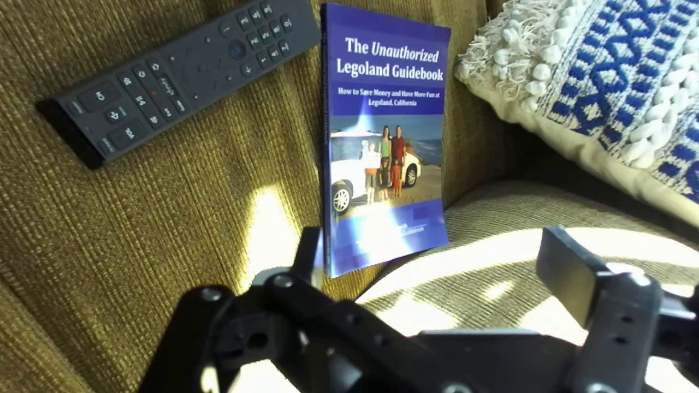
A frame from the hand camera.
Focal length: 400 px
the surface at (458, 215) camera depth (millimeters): 472
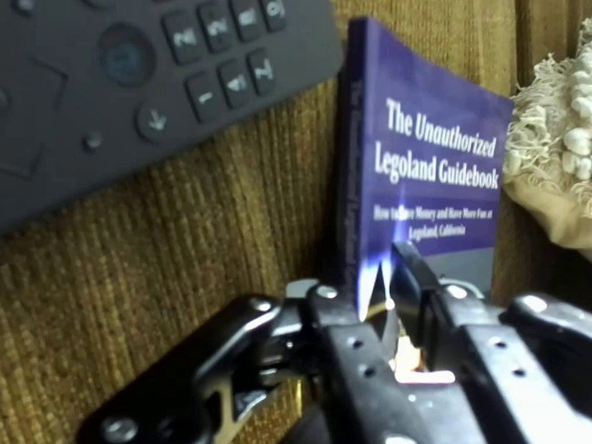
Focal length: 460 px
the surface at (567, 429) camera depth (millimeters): 73
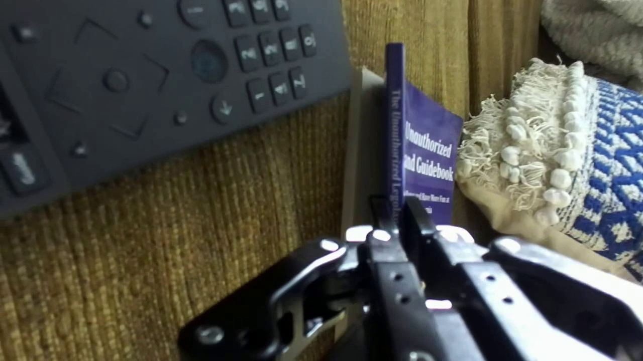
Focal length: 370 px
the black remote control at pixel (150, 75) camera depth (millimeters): 95
